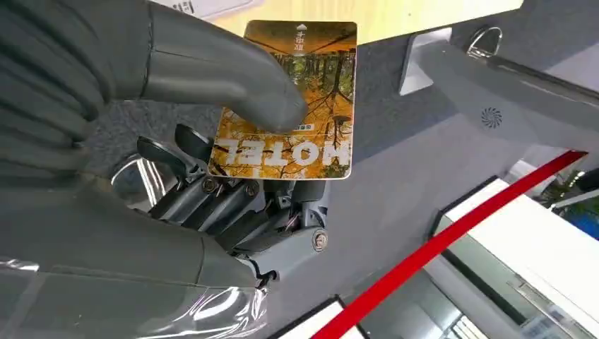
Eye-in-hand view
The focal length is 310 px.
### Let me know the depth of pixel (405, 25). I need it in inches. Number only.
15.7

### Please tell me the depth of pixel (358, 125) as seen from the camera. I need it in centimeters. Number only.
168.2

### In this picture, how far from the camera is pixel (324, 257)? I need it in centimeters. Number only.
242.6

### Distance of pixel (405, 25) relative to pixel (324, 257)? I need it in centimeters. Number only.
220.6

